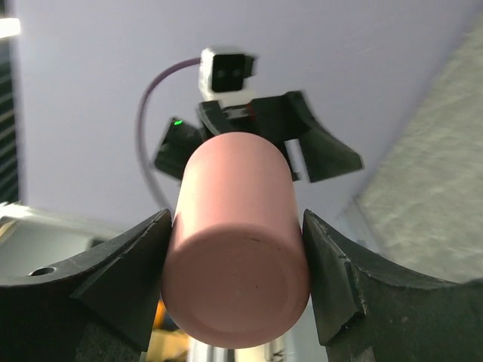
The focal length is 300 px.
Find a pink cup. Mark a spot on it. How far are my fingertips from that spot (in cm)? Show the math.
Where the fingertips would meet: pixel (236, 216), depth ≈ 14.9 cm
Pink cup: pixel (235, 290), depth ≈ 11.6 cm
Forward = object depth - fingertip depth = 11.6 - 14.9 = -3.3 cm
Right of the fingertips ≈ 0.1 cm
Down from the fingertips ≈ 2.5 cm
Total distance = √(forward² + right² + down²) = √((-3.3)² + 0.1² + 2.5²) = 4.1 cm
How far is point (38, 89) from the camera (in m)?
0.64
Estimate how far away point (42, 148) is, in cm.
71.3
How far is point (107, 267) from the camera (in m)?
0.08
